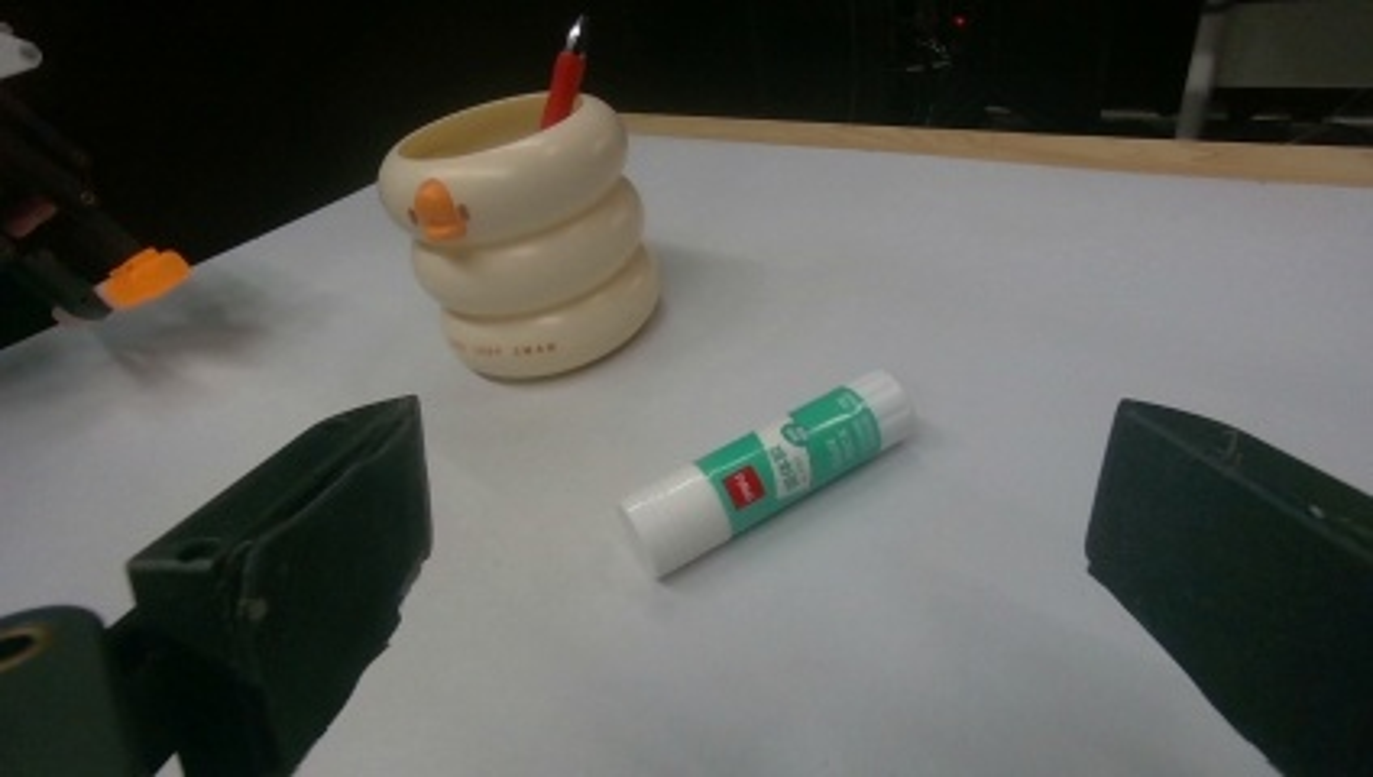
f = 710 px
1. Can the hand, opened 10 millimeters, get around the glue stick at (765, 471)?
No.
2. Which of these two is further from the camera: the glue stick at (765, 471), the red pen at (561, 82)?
The red pen is the farther one.
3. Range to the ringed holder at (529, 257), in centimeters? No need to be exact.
Somewhere near 27 centimeters.
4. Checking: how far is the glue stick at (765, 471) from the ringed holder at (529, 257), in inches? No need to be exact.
Around 5 inches.
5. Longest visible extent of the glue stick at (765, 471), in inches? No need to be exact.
4 inches, roughly.
